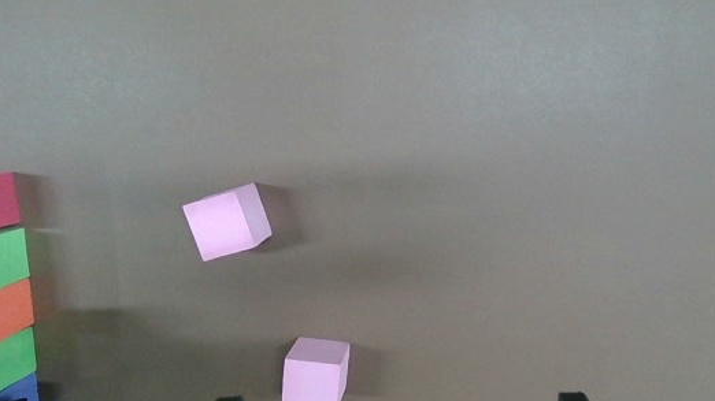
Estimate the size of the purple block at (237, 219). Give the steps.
Real span ≈ 7.6 cm
Edge pixels: (193, 234), (263, 211)
Span in the image = √((263 - 193)² + (234 - 211)²) = 74 px
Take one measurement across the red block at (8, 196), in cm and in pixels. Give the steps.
Real span ≈ 6.0 cm
Edge pixels: (8, 173), (8, 225)
Span in the image = 225 - 173 = 52 px
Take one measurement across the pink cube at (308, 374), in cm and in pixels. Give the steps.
Real span ≈ 6.7 cm
Edge pixels: (284, 372), (345, 378)
Span in the image = √((345 - 284)² + (378 - 372)²) = 61 px
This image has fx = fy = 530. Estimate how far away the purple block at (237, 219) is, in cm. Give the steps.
Depth = focal length · real span / span in the image = 530 · 7.6 / 74 = 54.4 cm
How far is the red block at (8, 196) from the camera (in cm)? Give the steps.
Depth = focal length · real span / span in the image = 530 · 6.0 / 52 = 61.2 cm
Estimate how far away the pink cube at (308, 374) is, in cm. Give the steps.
Depth = focal length · real span / span in the image = 530 · 6.7 / 61 = 58.2 cm
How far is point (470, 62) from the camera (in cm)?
56.9
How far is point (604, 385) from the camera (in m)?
0.638
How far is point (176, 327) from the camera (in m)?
0.639
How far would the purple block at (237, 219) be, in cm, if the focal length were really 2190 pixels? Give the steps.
Depth = focal length · real span / span in the image = 2190 · 7.6 / 74 = 224.9 cm
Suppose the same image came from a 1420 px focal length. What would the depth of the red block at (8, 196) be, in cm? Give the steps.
Depth = focal length · real span / span in the image = 1420 · 6.0 / 52 = 163.8 cm
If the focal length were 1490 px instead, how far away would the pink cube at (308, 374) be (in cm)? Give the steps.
Depth = focal length · real span / span in the image = 1490 · 6.7 / 61 = 163.7 cm
